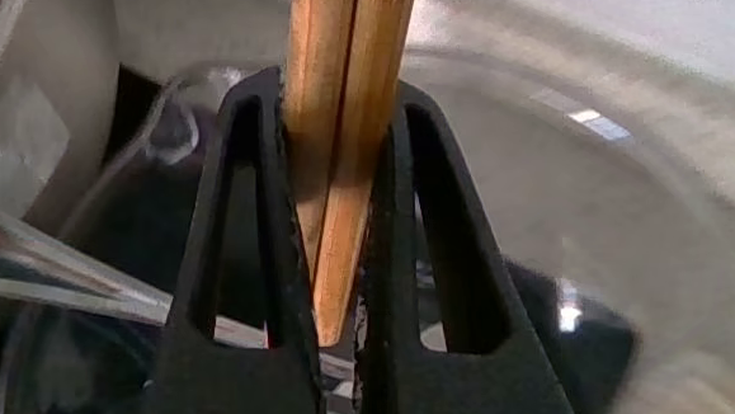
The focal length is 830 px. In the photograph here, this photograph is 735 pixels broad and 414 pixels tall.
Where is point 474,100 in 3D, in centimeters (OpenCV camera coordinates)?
(3.9, -4.0, 31.0)

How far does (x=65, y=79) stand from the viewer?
0.757 ft

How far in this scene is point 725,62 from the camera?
0.903ft

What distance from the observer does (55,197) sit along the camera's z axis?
0.24 m

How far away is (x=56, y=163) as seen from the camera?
23.7 cm

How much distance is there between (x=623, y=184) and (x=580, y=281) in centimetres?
3.8

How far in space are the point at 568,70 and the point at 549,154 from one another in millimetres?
30

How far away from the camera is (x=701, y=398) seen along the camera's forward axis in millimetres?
276

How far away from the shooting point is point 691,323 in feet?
0.93

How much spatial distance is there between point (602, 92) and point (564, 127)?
0.70 inches

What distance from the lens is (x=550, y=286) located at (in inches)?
11.34

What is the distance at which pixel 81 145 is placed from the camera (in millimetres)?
251

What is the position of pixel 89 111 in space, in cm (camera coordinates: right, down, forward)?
(-8.7, -3.0, 25.1)

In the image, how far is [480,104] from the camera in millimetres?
310

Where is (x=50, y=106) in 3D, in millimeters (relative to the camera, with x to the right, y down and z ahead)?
(-90, -29, 226)
